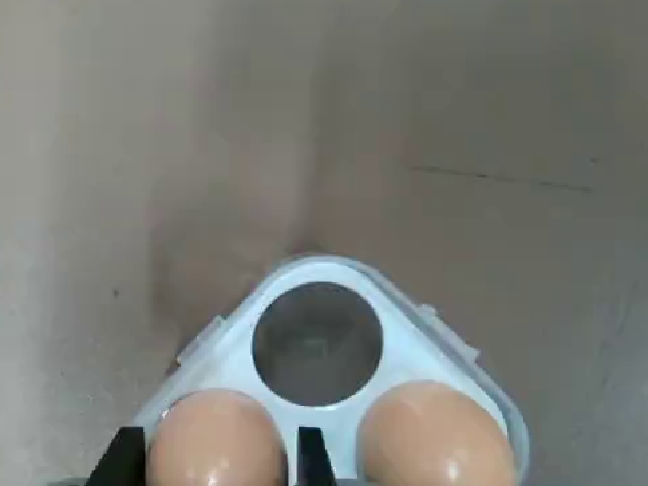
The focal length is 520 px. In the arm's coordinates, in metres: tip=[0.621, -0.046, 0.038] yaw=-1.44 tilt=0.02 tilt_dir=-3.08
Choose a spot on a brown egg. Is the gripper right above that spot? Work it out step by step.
Brown egg: at (214, 467)
Where the gripper would land: (225, 458)
Offset right in the picture ≈ 0.000 m
Offset up in the picture ≈ 0.010 m
Picture right, in the arm's axes = (cos(yaw), sin(yaw)) = (cos(-1.44), sin(-1.44)) = (0.130, -0.991)
Picture up, in the arm's axes = (-sin(yaw), cos(yaw)) = (0.991, 0.130)
Move = offset right × picture right + offset up × picture up = 0.000 × (0.130, -0.991) + 0.010 × (0.991, 0.130) = (0.010, 0.001) m
Goal = tip + move = (0.621, -0.046) + (0.010, 0.001) = (0.631, -0.045) m
Length of the move = √(0.010² + 0.001²) = 0.010 m
Lined up (within 0.02 m)? 0.010 < 0.02, so yes
